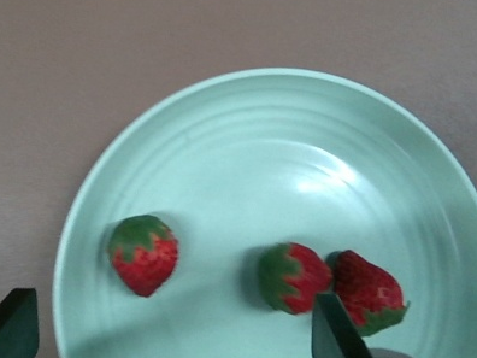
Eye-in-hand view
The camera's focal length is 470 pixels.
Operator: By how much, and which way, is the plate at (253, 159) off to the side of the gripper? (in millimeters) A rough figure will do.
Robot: right: 34 mm
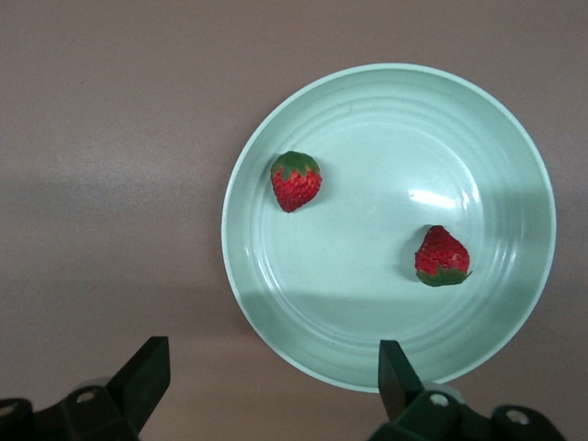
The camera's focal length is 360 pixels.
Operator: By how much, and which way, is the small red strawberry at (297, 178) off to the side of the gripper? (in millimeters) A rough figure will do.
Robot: right: 10 mm
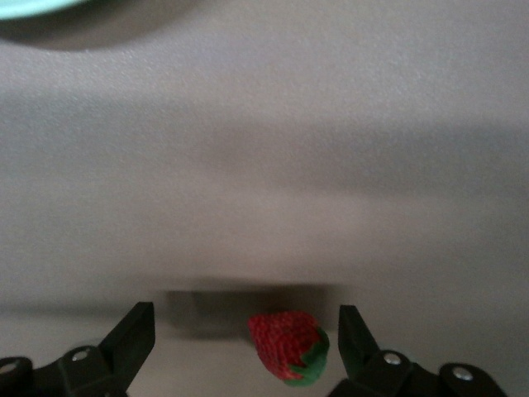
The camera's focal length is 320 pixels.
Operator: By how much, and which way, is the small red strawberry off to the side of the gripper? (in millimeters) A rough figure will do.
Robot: right: 21 mm
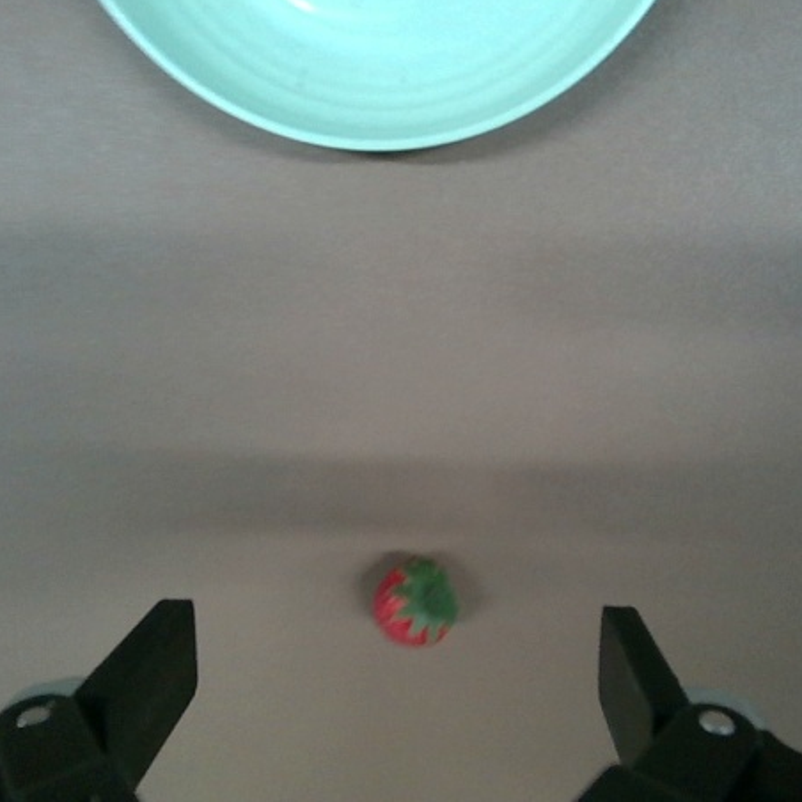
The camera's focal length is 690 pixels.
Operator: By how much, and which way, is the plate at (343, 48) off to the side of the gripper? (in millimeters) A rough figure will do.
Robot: left: 22 mm
